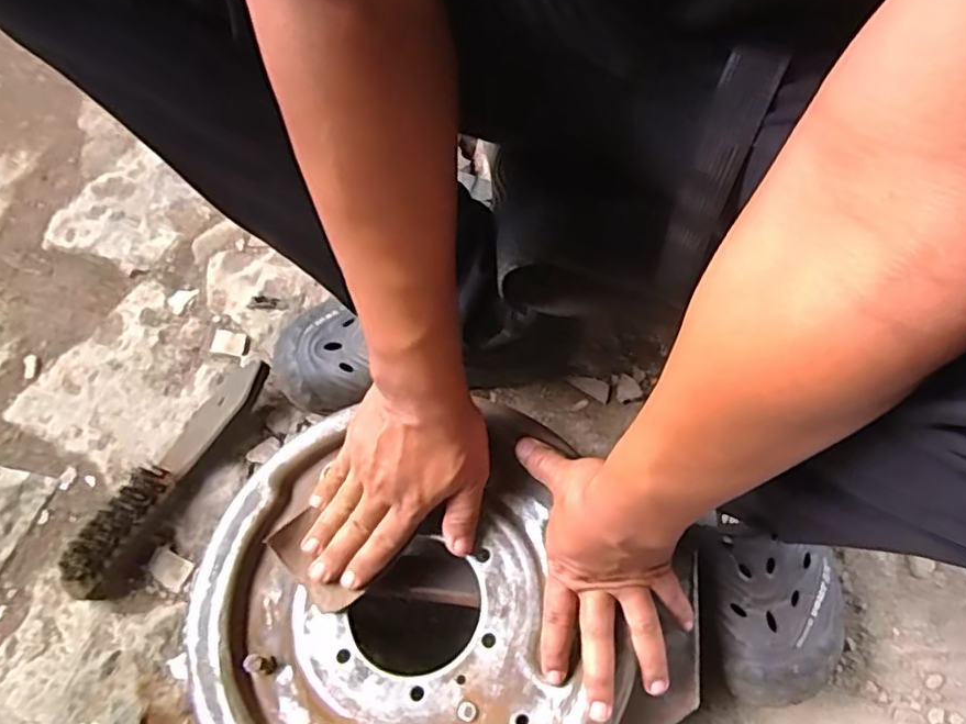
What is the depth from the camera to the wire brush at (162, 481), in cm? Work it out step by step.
Edge pixels: (265, 362), (73, 596)
Physical size across the view ≈ 25.8 cm
Size in pixels = sqrt((265 - 73)^2 + (596 - 362)^2) = 303 px
Focal length ≈ 650 px
Distance from the camera = focal length * physical size / size in pixels = 650 * 25.8 / 303 = 55.3 cm
